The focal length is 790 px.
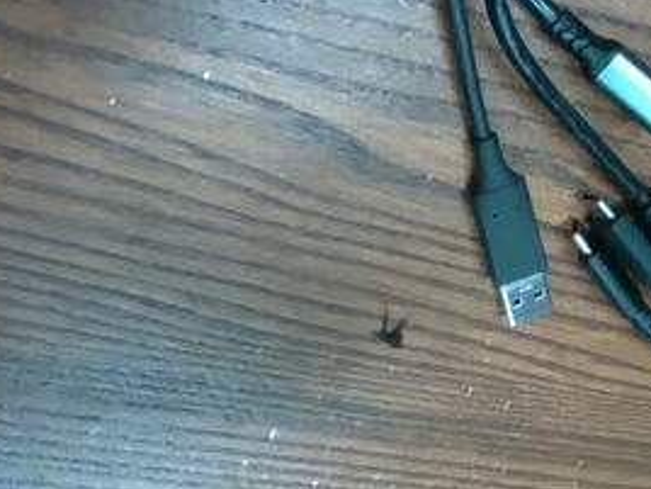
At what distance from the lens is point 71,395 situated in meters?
0.186

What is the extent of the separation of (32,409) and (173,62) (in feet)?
0.273

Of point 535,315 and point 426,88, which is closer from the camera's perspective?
point 426,88

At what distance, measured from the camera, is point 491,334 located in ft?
0.672

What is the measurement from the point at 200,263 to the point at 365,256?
3.8cm

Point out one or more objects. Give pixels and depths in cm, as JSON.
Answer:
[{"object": "pale silver plug", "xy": [642, 98], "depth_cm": 18.7}]

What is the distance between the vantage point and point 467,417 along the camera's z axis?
0.211 metres

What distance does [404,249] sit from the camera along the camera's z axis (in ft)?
0.631

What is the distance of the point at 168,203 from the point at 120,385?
0.146ft

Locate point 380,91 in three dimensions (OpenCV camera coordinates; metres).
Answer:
(0.013, -0.034, 0.180)

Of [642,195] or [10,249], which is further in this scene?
[642,195]

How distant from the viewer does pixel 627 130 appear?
0.196 m

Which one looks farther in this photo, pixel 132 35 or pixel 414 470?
pixel 414 470

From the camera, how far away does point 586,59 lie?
18.3cm

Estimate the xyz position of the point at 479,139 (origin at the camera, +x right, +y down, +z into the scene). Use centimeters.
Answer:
(3.7, -2.4, 18.5)

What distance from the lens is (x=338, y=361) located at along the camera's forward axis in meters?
0.198

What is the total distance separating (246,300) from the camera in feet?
0.616

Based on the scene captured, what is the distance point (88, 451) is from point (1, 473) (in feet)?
0.063
